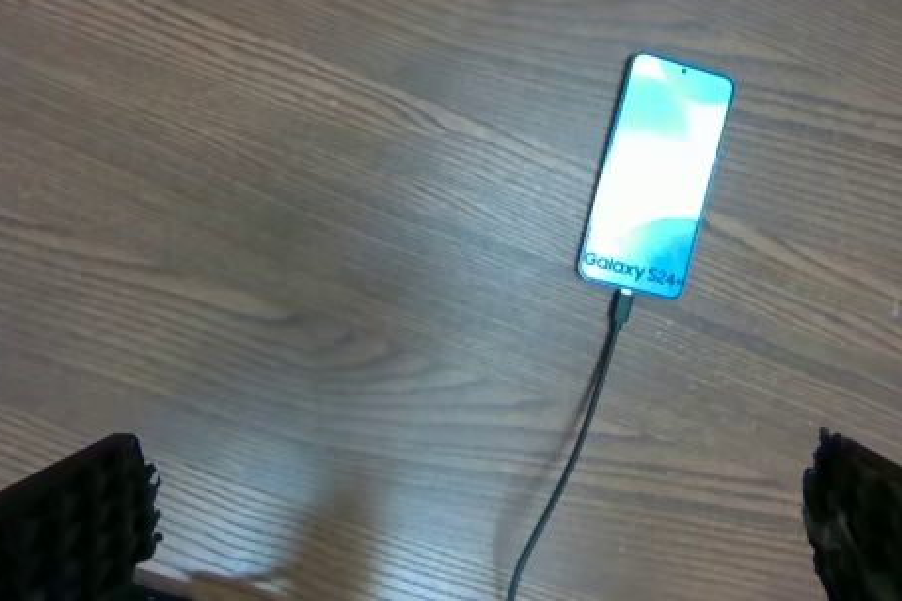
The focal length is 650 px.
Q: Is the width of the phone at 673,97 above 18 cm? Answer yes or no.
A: no
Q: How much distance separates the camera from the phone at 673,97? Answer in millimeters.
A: 432 mm
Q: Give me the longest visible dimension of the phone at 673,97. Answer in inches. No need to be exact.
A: 6 in
